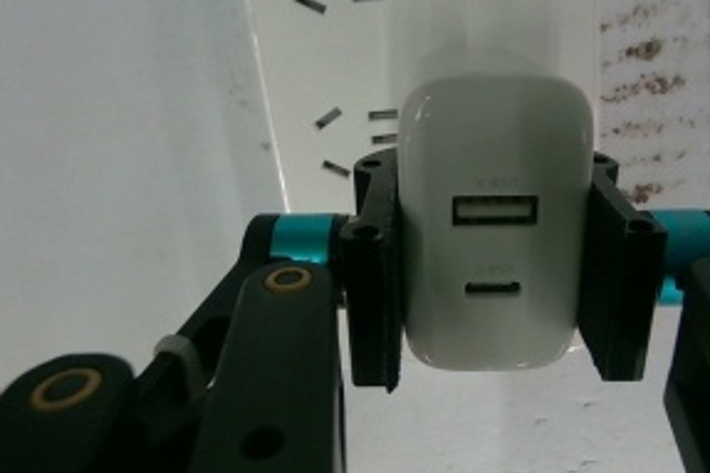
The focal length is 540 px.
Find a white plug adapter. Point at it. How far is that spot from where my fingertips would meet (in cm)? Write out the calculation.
Where the fingertips would meet: pixel (469, 234), depth ≈ 11.2 cm
White plug adapter: pixel (496, 125), depth ≈ 9.0 cm
Ahead = object depth − fingertip depth = 9.0 − 11.2 = -2.2 cm
Right of the fingertips ≈ 0.3 cm
Down from the fingertips ≈ -2.0 cm
Straight-line distance = √(ahead² + right² + down²) = √((-2.2)² + 0.3² + (-2.0)²) = 3.0 cm
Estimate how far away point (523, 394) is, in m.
0.20
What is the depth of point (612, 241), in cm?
8.7
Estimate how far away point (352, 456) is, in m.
0.21
